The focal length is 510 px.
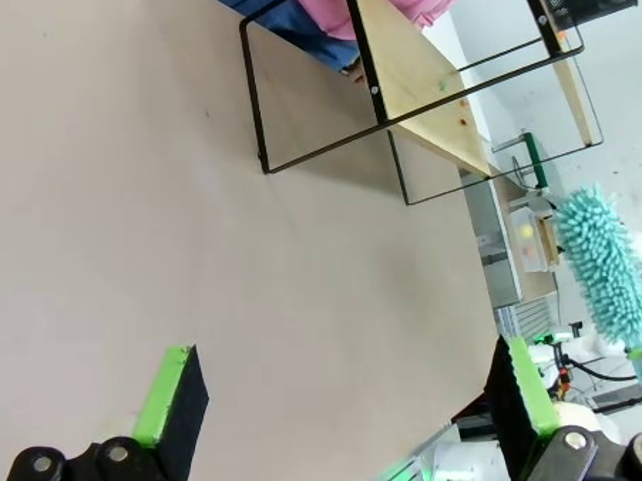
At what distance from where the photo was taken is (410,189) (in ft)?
3.095

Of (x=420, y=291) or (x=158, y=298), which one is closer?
(x=158, y=298)

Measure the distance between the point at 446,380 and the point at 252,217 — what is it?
1.642 ft

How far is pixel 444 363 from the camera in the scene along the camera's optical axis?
33.49 inches

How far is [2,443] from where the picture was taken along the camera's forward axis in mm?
242

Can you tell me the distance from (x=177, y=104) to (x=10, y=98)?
0.177 meters

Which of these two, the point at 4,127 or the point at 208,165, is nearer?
the point at 4,127

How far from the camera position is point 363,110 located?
845mm

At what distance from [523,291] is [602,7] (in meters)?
1.931

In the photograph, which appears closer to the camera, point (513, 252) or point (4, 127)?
point (4, 127)

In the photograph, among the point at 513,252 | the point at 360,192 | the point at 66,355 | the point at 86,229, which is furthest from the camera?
the point at 513,252

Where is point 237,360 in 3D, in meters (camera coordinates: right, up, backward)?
(-0.074, -0.105, -0.436)

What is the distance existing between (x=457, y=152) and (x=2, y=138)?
0.549 m

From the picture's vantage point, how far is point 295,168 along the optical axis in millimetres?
614

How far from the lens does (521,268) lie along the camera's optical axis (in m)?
2.264

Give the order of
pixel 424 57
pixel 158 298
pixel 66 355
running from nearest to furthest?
pixel 66 355
pixel 158 298
pixel 424 57

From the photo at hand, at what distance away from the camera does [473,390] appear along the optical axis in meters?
0.929

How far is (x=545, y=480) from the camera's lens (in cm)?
8.3

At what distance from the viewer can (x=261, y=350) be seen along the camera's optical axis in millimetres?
469

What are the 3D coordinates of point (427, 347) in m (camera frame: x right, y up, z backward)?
(0.171, -0.174, -0.802)

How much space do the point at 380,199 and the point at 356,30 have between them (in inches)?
14.31

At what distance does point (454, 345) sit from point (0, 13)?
0.858 m

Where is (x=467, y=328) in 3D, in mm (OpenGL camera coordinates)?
(296, -178, -1001)
